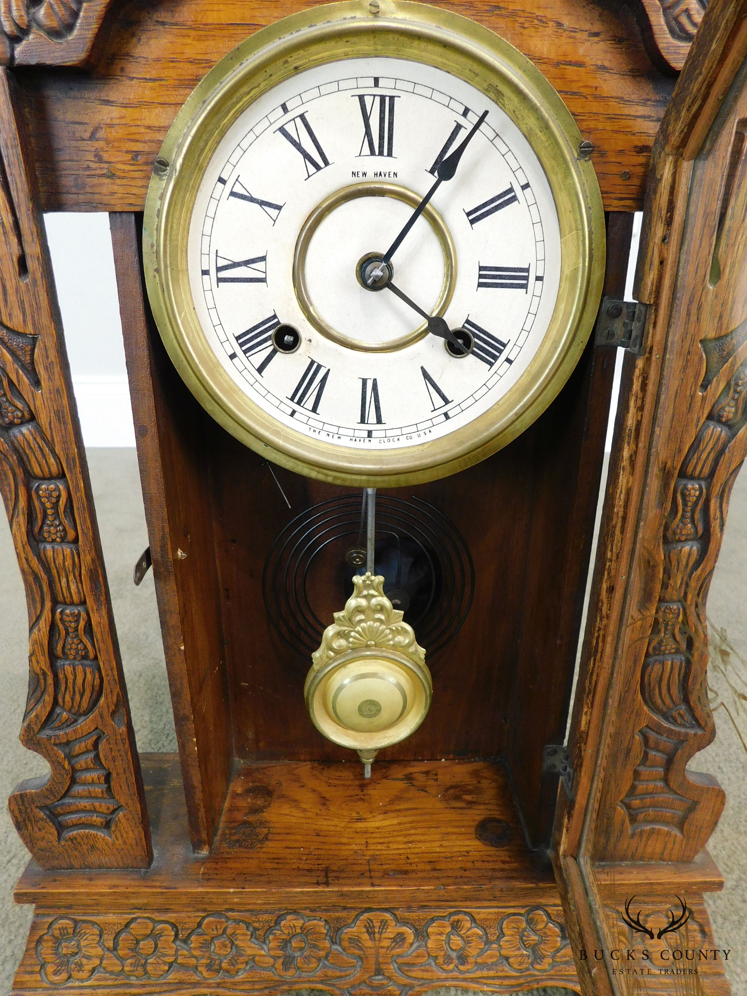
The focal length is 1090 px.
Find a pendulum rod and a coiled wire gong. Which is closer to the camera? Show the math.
Pendulum rod: pixel (369, 570), depth: about 43.7 cm
Coiled wire gong: pixel (399, 558), depth: about 49.3 cm
Compare the depths: 43.7 < 49.3
Answer: pendulum rod
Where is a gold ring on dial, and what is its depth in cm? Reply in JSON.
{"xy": [313, 228], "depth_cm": 37.9}
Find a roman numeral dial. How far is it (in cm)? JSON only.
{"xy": [362, 234], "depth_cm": 38.2}
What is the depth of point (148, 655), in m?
0.70
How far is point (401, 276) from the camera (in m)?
0.39
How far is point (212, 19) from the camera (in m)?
0.37
